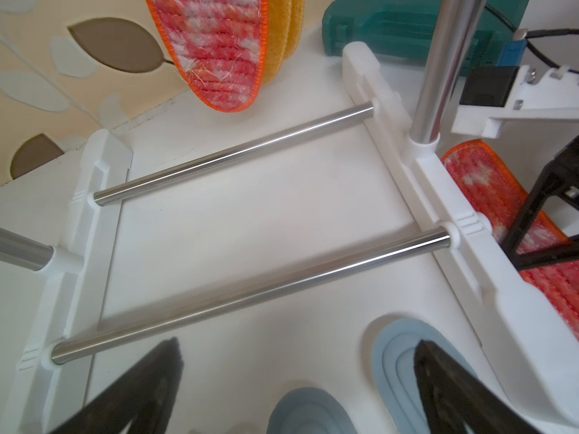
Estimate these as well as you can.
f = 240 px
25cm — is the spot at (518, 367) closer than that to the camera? Yes.
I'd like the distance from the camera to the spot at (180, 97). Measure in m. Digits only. 0.427
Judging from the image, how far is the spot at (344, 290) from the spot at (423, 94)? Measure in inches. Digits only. 6.3
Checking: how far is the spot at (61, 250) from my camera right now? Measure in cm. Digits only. 24.4
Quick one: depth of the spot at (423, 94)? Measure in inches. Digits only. 6.9
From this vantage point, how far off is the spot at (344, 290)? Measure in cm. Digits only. 21.8
